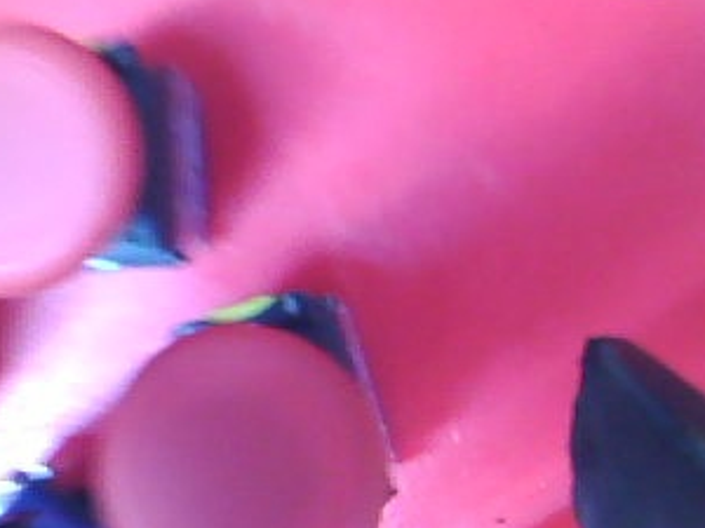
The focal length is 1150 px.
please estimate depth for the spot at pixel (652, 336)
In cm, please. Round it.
23
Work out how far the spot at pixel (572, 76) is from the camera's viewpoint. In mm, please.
224
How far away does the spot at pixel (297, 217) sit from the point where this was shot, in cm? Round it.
23
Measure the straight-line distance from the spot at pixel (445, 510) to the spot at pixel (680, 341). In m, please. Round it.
0.05
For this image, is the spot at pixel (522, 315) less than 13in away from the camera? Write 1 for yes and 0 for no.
1
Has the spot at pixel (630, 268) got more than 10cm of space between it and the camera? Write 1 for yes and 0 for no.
1
